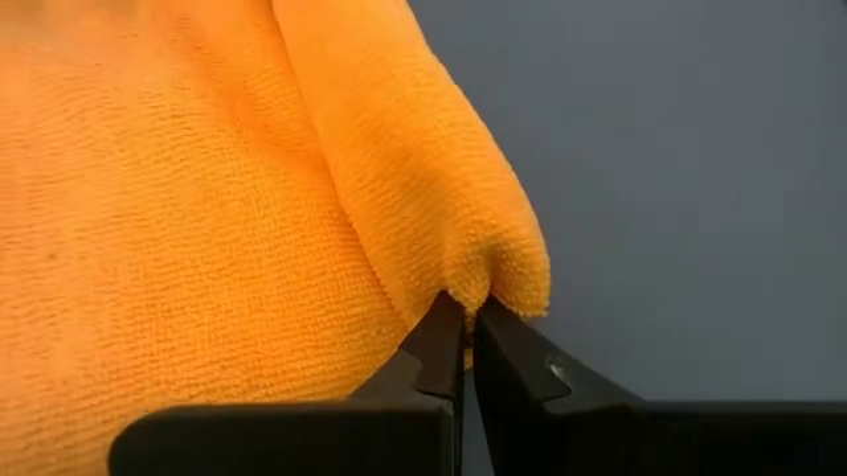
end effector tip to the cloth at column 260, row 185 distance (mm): 70
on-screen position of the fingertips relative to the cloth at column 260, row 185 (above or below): below
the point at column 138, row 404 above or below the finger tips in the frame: below
